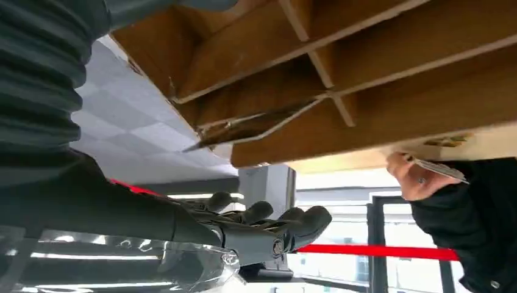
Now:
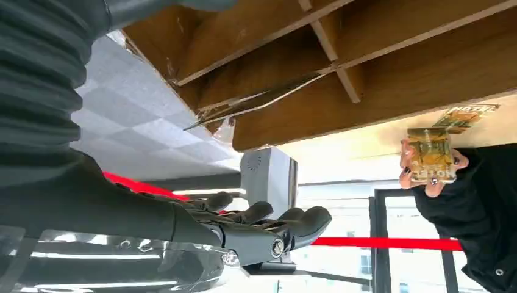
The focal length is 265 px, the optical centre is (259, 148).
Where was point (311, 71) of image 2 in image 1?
[308, 96]
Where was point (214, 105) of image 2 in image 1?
[213, 123]
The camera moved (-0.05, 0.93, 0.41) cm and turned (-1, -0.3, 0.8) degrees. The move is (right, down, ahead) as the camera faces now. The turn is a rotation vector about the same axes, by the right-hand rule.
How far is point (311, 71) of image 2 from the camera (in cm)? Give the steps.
In image 1: (308, 96)
Lens distortion: small
Without the rotation = (308, 96) rotated by (1, 0.3, -0.8) degrees = (309, 90)
Disparity in y = 90 - 71 = 19 px
Pixels from centre = 90 - 148 = -58 px
Depth = (focal length * move down - pixels from centre * move ahead) / disparity = (265 * 0.93 - (-58) * 0.41) / 19 = (246.45 - (-23.78)) / 19 = 270.23 / 19 = 14.2 cm
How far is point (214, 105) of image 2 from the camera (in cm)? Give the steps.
In image 1: (213, 123)
Lens distortion: small
Without the rotation = (213, 123) rotated by (1, 0.3, -0.8) degrees = (214, 119)
Disparity in y = 119 - 105 = 14 px
Pixels from centre = 119 - 148 = -29 px
Depth = (focal length * move down - pixels from centre * move ahead) / disparity = (265 * 0.93 - (-29) * 0.41) / 14 = (246.45 - (-11.89)) / 14 = 258.34 / 14 = 18.5 cm
